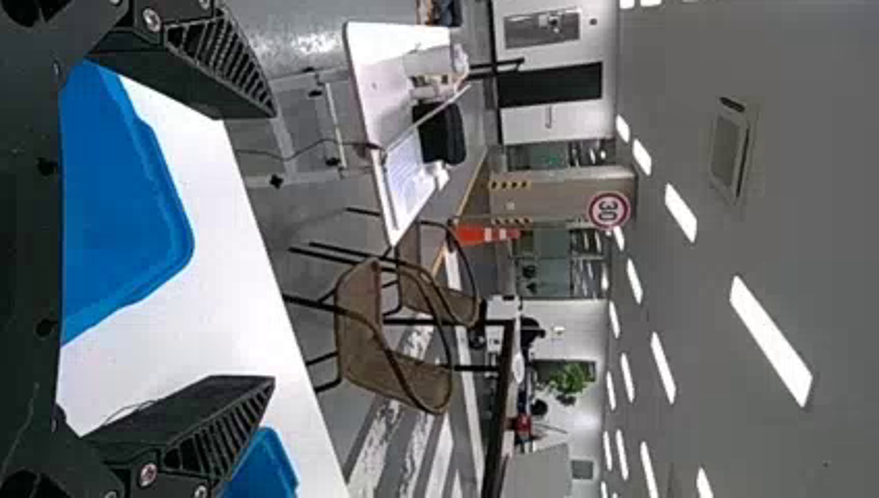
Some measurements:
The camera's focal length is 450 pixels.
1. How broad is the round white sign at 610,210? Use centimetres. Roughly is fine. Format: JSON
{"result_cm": 47}
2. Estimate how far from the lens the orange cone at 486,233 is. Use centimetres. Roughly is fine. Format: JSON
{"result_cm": 516}
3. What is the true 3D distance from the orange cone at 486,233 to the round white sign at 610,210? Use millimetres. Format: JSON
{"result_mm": 1402}
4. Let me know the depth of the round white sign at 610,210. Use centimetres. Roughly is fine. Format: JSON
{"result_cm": 498}
